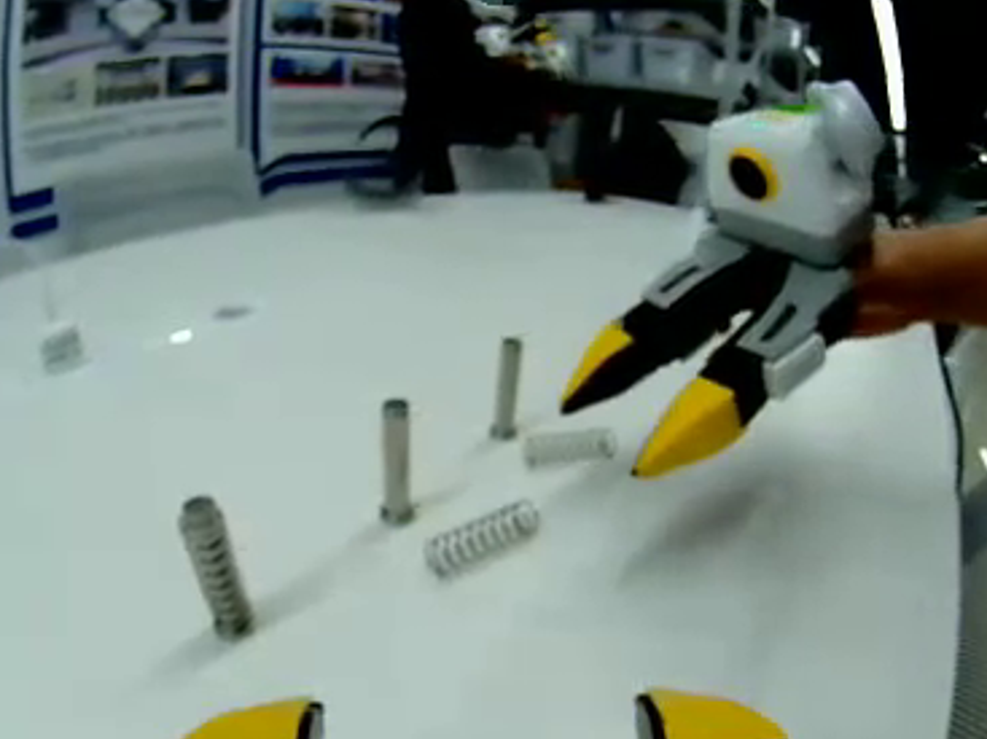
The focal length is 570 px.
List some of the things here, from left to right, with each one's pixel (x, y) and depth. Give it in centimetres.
- small white plastic object: [63, 342], 36.5 cm
- grey mesh chair: [111, 208], 85.2 cm
- metal coil spring: [208, 544], 16.9 cm
- metal pin: [396, 503], 25.3 cm
- metal coil spring: [480, 538], 23.9 cm
- metal pin: [509, 366], 30.7 cm
- metal coil spring: [593, 444], 31.1 cm
- white storage bin: [606, 57], 226.2 cm
- white storage bin: [668, 63], 205.1 cm

